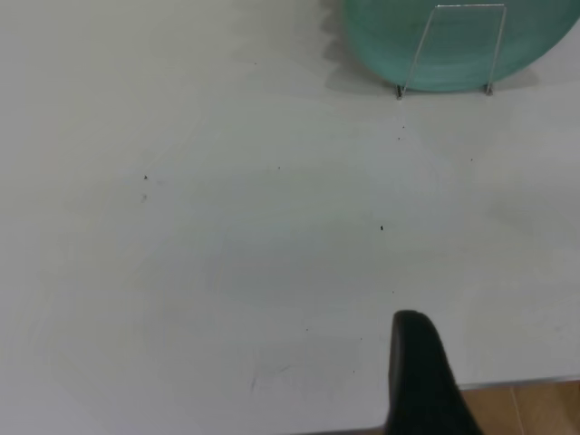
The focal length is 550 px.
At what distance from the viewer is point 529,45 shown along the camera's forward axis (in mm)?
485

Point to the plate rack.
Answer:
(471,5)

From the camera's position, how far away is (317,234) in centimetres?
47.7

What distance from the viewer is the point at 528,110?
524 mm

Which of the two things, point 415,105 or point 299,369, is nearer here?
point 299,369

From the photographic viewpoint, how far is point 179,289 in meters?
0.459

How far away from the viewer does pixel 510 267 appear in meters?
0.457

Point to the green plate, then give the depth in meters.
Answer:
(381,37), 0.496 meters

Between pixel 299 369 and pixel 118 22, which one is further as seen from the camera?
pixel 118 22

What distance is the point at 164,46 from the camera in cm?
57.6

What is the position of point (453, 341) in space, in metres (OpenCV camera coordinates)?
(0.122, 0.091, 0.432)

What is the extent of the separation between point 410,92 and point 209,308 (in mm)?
280

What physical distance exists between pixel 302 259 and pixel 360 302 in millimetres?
60

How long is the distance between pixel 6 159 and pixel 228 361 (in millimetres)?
288

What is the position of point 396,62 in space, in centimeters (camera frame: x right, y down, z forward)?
(9.1, -14.6, 50.6)

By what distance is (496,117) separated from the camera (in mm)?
522

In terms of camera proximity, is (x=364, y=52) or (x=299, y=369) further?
(x=364, y=52)

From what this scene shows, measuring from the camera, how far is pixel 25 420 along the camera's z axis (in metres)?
0.418

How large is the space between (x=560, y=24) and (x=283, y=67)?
25.1 cm
